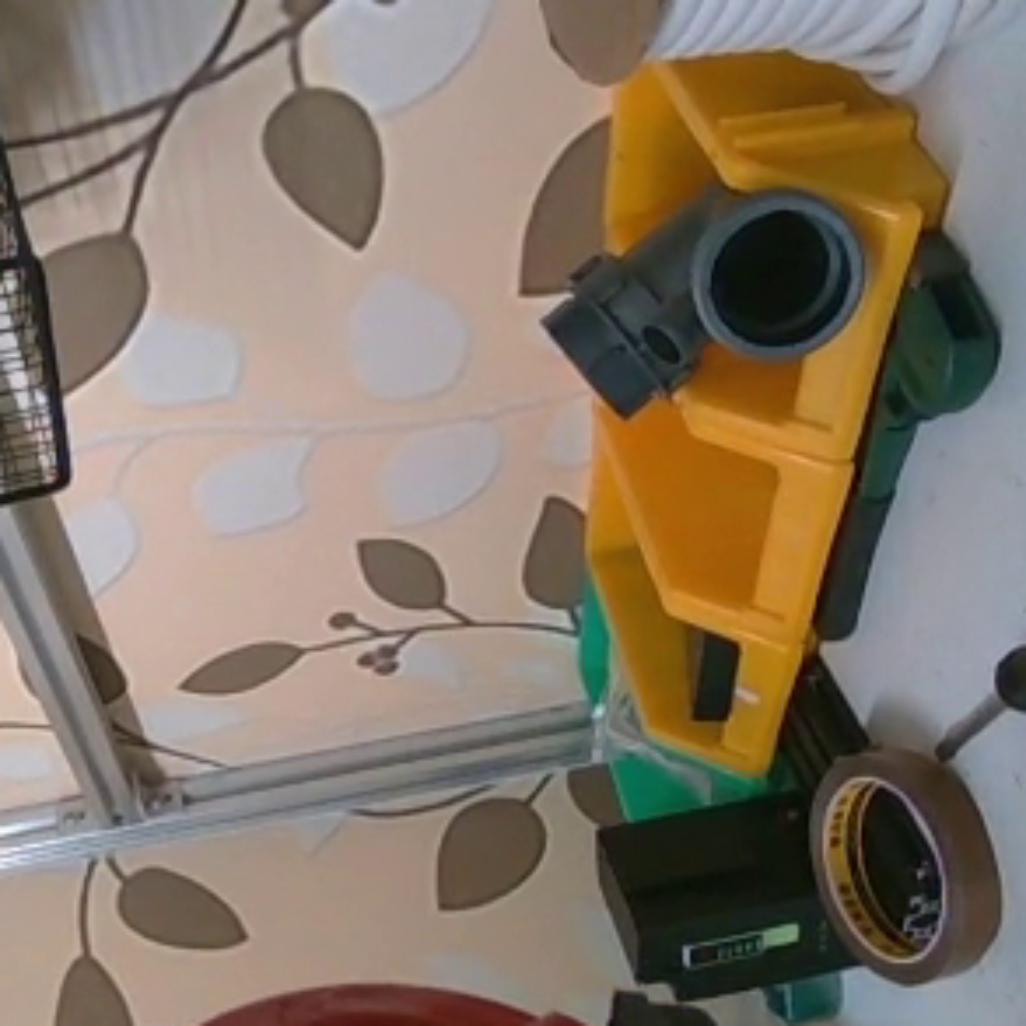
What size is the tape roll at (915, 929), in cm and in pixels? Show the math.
Physical size ≈ 9.5 cm
Opposite edges: (876, 750), (933, 978)
Apparent size = √((933 - 876)² + (978 - 750)²) = 235 px
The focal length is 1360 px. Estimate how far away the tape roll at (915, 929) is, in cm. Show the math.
Distance from the camera = focal length × physical size / apparent size = 1360 × 9.5 / 235 = 55.0 cm
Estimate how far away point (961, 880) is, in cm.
53.2
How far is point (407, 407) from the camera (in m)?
0.721
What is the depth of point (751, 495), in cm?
66.5
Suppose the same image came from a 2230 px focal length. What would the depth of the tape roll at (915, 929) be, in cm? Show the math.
Distance from the camera = focal length × physical size / apparent size = 2230 × 9.5 / 235 = 90.1 cm
